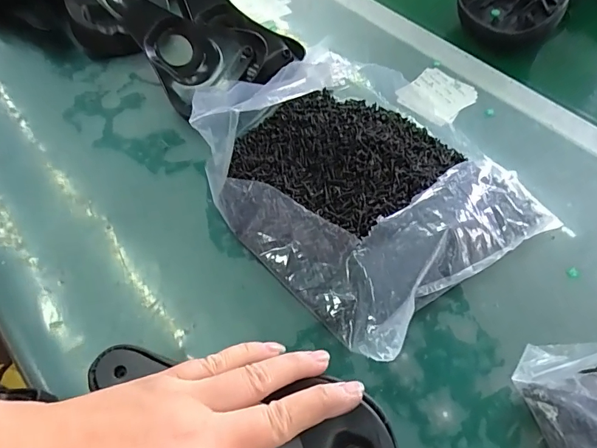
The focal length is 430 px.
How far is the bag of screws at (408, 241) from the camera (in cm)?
36.4
